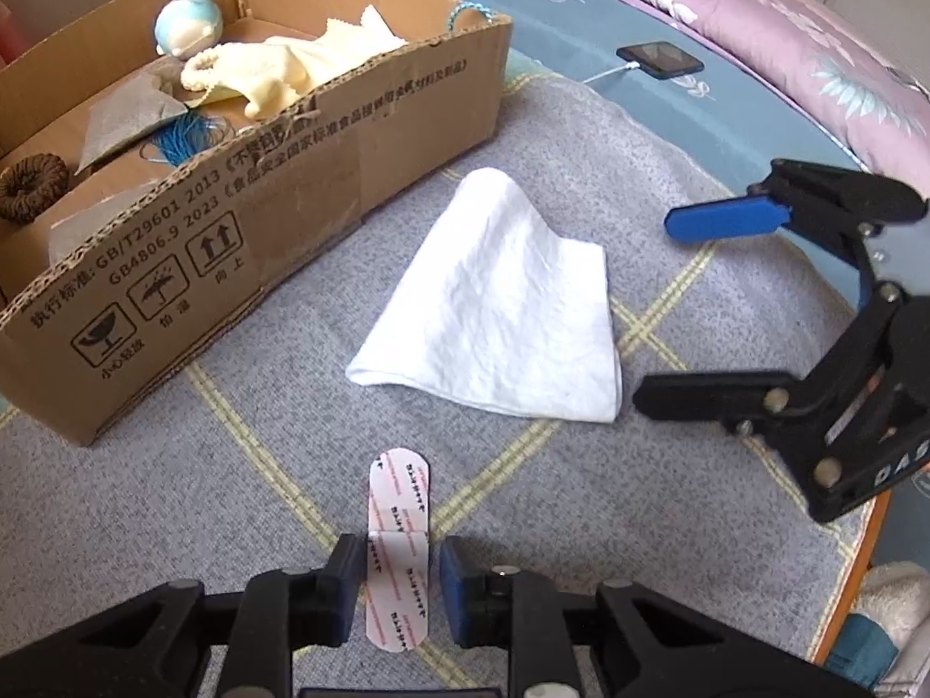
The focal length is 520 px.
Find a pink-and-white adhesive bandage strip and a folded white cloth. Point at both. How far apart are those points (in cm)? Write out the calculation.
Pink-and-white adhesive bandage strip: pixel (398, 535), depth ≈ 17.4 cm
Folded white cloth: pixel (499, 305), depth ≈ 18.9 cm
Difference in the image plane ≈ 9.1 cm
Depth difference = 18.9 - 17.4 = 1.5 cm
Straight-line distance = √(difference in the image plane² + depth difference²) = √(9.1² + 1.5²) = 9.2 cm
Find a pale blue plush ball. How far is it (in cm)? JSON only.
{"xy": [189, 23], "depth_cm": 23.7}
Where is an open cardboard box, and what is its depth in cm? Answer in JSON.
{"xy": [240, 236], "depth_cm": 17.0}
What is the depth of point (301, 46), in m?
0.23
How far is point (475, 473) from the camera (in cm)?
18.2
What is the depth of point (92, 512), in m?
0.17
